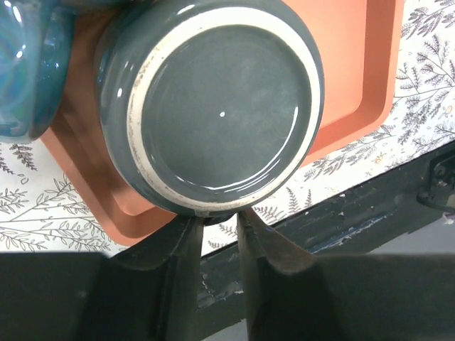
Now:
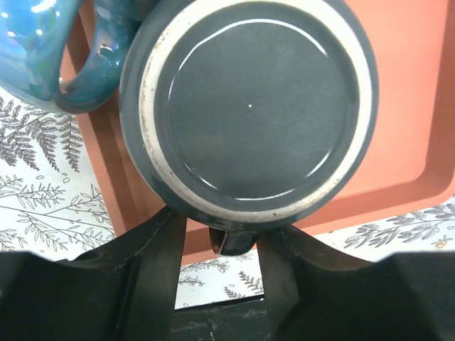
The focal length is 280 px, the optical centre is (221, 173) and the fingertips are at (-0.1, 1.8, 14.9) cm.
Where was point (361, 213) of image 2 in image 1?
[316, 150]
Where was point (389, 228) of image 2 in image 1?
[338, 156]
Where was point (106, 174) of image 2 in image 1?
[76, 170]
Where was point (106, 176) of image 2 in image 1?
[74, 170]
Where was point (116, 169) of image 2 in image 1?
[84, 163]
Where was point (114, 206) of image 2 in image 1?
[90, 197]
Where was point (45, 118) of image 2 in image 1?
out of view
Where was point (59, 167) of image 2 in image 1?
[12, 169]
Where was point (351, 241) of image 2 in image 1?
[309, 175]
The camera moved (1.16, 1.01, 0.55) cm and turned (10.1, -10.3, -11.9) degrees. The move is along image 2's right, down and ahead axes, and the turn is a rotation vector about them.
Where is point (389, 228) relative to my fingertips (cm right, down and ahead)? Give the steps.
In image 1: (338, 156)
Lens distortion: small, but the parallax is too slight for a reliable depth
Estimated depth ~ 23.5 cm
Right of the camera ~ 14.3 cm
Down from the camera ~ 4.7 cm
Offset = (right, down, depth) - fingertips = (14.3, 4.7, 23.5) - (-0.1, 1.8, 14.9) = (14.4, 2.9, 8.6) cm
Would the fingertips close on that exact spot? no
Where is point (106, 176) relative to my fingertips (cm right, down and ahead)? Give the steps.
In image 1: (74, 170)
Lens distortion: small
With the camera's turn undone = (74, 170) rotated by (-10.1, 10.3, 11.9) degrees = (131, 195)
Disparity in x = 131 - 106 = 25 px
Pixels from centre = 131 - 221 = -90 px
Depth = (focal length * move right - pixels from centre * move ahead) / disparity = (280 * 1.16 - (-90) * 0.55) / 25 = (324.8 - (-49.5)) / 25 = 374.3 / 25 = 15.0 cm
Right of the camera = (x - centre x) * depth / focal length = (106 - 221) * 15.0 / 280 = -6.2 cm
Down from the camera = (y - centre y) * depth / focal length = (176 - 173) * 15.0 / 280 = 0.2 cm
Offset = (right, down, depth) - fingertips = (-6.2, 0.2, 15.0) - (-0.1, 1.8, 14.9) = (-6.1, -1.6, 0.1) cm
Would the fingertips close on that exact spot? no
